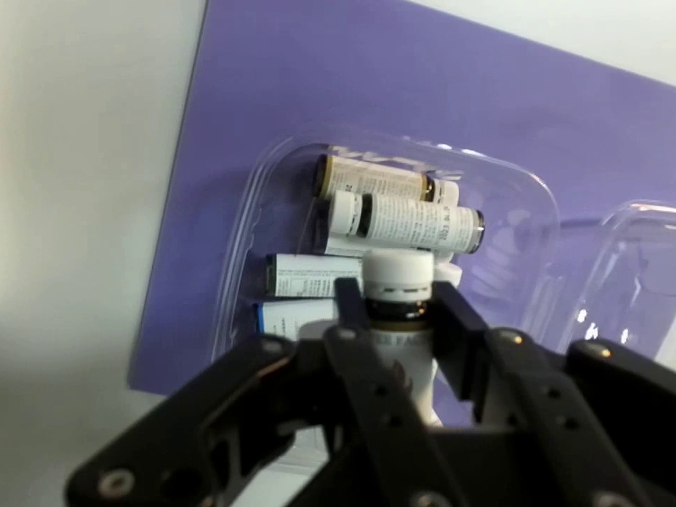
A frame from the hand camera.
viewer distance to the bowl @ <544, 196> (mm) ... 317
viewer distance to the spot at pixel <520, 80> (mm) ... 296
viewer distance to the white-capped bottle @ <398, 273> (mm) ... 156
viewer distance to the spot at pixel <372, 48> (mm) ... 282
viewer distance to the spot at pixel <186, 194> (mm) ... 291
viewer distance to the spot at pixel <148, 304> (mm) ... 306
